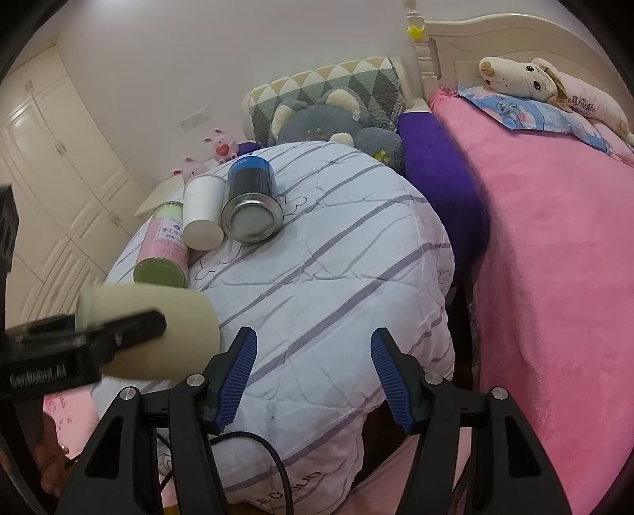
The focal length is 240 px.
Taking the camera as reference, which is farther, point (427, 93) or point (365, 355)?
point (427, 93)

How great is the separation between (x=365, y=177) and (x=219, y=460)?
31.8cm

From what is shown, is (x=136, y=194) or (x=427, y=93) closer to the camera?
(x=427, y=93)

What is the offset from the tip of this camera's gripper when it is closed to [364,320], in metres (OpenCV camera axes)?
(0.036, -0.002, 0.041)

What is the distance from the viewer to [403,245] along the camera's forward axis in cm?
20.0

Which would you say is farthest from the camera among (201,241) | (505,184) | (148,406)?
(505,184)

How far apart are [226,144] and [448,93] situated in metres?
0.987

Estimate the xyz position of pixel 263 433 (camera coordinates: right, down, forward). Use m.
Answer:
(-0.033, 0.110, 0.138)

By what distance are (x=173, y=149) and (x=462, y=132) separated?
166.0 centimetres

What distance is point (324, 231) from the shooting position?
0.775 feet

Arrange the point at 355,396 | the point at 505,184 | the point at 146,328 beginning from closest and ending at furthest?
the point at 146,328, the point at 355,396, the point at 505,184

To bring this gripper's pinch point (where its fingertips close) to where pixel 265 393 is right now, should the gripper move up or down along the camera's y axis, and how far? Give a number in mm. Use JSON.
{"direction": "down", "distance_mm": 49}

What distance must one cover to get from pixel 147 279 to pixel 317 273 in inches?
7.42

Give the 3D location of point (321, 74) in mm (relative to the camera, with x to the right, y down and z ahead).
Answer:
(36, -830, 780)

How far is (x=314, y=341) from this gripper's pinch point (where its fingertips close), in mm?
43

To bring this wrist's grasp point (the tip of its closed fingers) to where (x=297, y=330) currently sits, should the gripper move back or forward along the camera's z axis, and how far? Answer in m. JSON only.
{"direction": "forward", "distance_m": 0.050}

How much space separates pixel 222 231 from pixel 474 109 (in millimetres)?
965

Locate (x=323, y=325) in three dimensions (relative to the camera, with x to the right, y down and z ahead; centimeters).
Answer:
(0.8, 3.9, 17.6)

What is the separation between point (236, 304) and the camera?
0.216 meters

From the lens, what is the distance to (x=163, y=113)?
1.083m

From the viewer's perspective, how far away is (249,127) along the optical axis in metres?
0.969

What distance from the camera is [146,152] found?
1.346m

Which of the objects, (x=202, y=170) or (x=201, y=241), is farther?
(x=202, y=170)

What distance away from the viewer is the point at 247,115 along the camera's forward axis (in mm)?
933

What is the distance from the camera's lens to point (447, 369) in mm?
273

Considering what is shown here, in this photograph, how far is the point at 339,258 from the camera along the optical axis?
209 millimetres

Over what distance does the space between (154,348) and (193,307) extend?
4.8 cm
